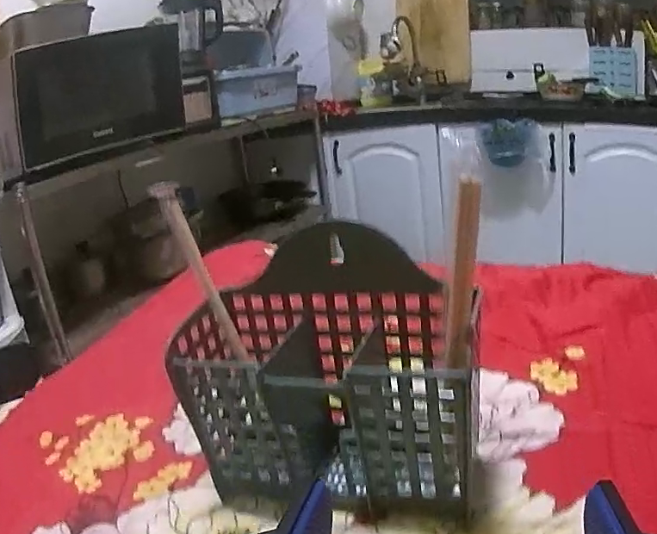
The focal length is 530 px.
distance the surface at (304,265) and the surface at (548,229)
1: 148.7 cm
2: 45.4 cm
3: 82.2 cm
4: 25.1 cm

1

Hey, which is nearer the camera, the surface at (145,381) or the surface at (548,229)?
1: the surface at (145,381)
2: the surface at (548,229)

1

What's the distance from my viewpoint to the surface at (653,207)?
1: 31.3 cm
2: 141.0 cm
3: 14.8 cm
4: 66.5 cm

2

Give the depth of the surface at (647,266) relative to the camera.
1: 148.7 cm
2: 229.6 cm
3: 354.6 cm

1

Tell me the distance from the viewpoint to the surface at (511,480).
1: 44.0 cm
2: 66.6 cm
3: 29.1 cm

3

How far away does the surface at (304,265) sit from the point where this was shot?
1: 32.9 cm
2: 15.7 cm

1

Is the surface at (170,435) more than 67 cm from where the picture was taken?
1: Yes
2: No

2

